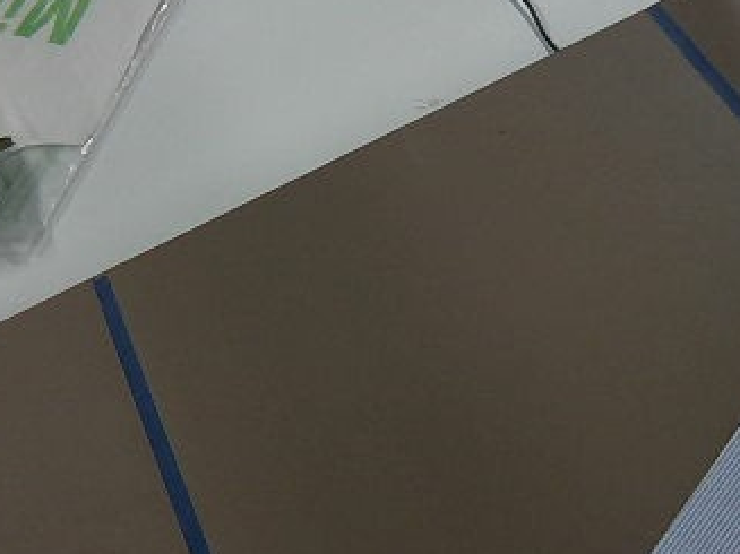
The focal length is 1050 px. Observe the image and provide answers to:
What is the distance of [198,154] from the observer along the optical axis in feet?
2.79

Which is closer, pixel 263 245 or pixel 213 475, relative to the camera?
pixel 213 475

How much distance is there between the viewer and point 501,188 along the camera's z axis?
2.126ft

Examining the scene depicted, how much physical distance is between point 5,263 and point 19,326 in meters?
0.18

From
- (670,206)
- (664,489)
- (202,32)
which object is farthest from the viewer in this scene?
(202,32)

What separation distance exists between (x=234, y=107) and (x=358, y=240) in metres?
0.27

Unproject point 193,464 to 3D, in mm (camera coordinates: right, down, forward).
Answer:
(-98, 105, 600)

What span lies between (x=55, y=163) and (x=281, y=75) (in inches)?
7.60

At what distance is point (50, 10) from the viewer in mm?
962

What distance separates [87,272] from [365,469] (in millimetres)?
334

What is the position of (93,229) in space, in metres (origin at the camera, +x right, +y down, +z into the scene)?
(-0.210, -0.036, 0.834)

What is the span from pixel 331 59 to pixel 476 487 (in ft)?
1.43

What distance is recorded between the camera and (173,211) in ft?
2.71

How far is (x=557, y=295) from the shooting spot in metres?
0.60

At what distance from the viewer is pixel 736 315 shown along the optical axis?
57.3 cm

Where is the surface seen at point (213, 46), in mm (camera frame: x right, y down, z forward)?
(-130, -194, 904)

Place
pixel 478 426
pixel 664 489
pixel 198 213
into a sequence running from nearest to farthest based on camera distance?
pixel 664 489 < pixel 478 426 < pixel 198 213

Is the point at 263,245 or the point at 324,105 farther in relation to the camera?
the point at 324,105

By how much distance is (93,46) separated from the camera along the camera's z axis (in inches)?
36.59

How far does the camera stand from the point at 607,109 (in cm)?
66.0

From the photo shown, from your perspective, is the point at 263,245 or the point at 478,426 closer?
the point at 478,426

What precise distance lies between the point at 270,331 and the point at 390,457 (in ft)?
0.37

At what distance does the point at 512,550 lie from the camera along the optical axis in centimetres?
53.6
